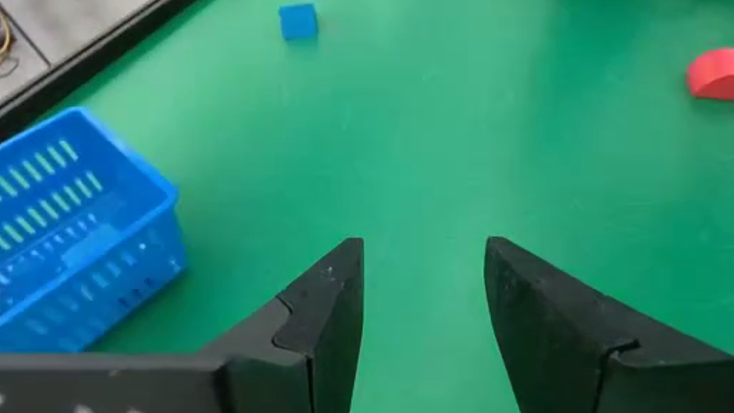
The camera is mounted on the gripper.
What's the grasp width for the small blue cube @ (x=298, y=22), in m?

0.031 meters

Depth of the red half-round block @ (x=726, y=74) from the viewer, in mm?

287 millimeters

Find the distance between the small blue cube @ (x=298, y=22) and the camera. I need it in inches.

15.4 inches

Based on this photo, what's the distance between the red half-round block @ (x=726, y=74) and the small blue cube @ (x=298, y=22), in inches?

12.3 inches

